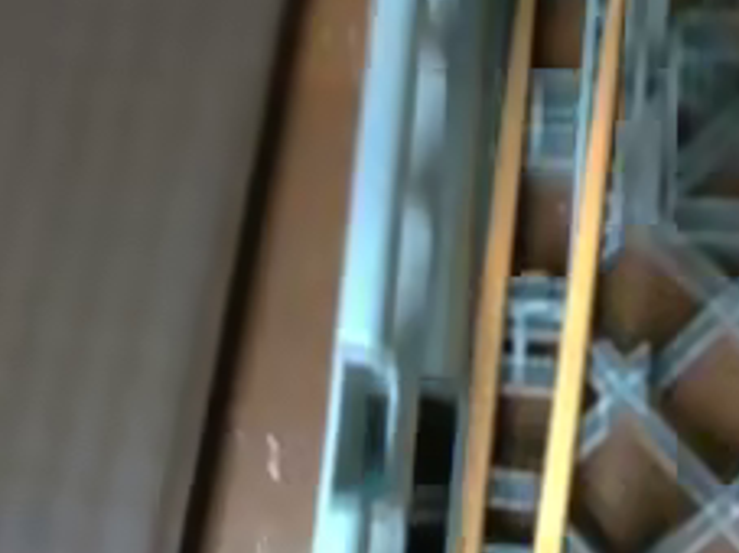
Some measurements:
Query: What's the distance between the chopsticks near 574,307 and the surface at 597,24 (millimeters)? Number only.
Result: 87
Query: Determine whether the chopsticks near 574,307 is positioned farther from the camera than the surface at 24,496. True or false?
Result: false
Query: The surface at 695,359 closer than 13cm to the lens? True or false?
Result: false
